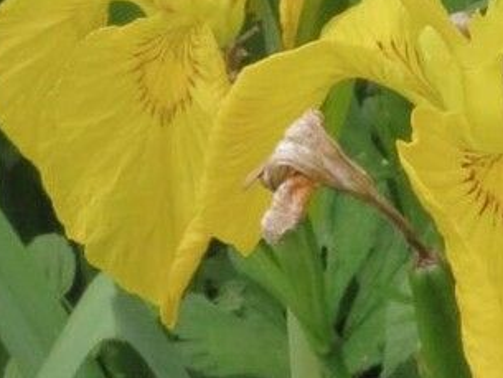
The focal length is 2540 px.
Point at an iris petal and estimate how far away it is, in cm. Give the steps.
Position in the image: (132, 142)
Edges: (112, 274), (155, 17)
Apparent span = sqrt((155 - 112)**2 + (274 - 17)**2) = 261 px
Real span ~ 3.7 cm
Distance = focal length * real span / apparent span = 2540 * 3.7 / 261 = 36.0 cm
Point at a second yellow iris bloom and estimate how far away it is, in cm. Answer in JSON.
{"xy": [129, 76], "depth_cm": 36.3}
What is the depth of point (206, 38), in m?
0.369
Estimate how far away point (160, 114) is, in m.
0.360
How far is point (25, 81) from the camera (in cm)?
37.3
